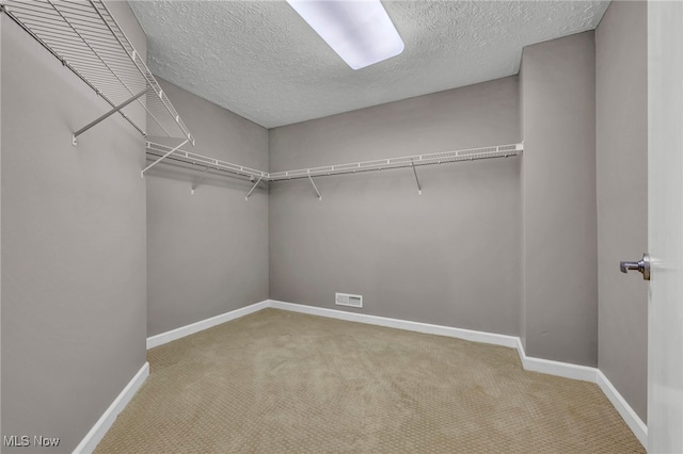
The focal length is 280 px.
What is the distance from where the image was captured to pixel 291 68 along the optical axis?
2.27m

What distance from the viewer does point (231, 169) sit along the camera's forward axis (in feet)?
9.49

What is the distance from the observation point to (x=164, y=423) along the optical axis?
144cm

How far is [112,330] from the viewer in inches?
57.2

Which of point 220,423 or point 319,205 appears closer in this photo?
point 220,423

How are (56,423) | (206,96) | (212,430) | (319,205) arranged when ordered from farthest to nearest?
(319,205), (206,96), (212,430), (56,423)

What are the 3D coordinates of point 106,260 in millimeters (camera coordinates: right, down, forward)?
(-1176, 168, 1409)

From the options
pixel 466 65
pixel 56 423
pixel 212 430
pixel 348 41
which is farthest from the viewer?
pixel 466 65

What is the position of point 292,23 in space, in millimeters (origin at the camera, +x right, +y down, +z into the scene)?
(-305, -1278, 1771)

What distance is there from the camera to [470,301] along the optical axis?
2.53 m

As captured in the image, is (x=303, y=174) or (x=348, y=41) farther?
(x=303, y=174)

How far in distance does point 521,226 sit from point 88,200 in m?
2.73

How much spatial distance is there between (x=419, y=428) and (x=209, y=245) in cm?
237

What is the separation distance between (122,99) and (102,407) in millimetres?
1584

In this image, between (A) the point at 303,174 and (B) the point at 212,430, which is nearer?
(B) the point at 212,430

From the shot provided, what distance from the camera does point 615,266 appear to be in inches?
62.3

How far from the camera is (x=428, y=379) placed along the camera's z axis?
1.85m

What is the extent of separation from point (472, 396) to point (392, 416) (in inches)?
20.9

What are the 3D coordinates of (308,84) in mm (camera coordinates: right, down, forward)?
(-291, -1274, 2521)

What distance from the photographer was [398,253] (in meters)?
2.84

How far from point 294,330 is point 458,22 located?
109 inches

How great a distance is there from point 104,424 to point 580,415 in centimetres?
241

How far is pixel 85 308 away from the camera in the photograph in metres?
1.25
